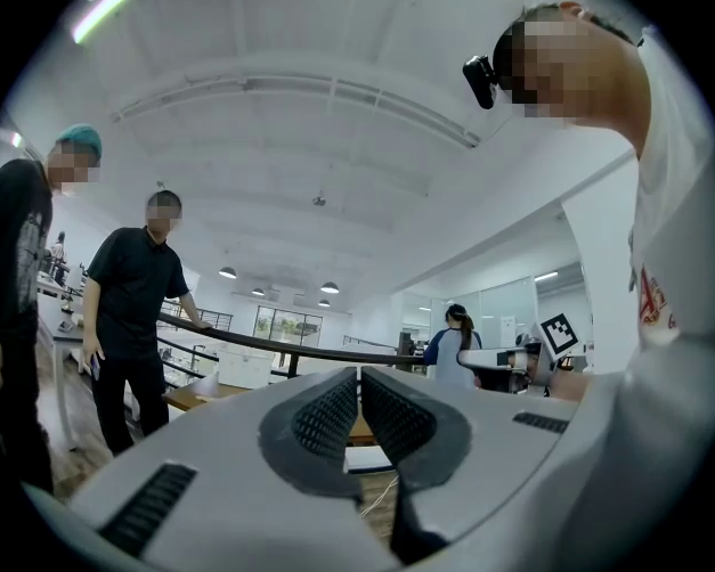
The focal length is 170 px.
- Estimate how far from the lens the point at [238, 144] is. [feet]
= 6.5
- please estimate depth for the point at [290, 203]
[feet]
= 11.2
- Compute the depth of the point at [407, 235] in camera coordinates. [feet]
= 10.5
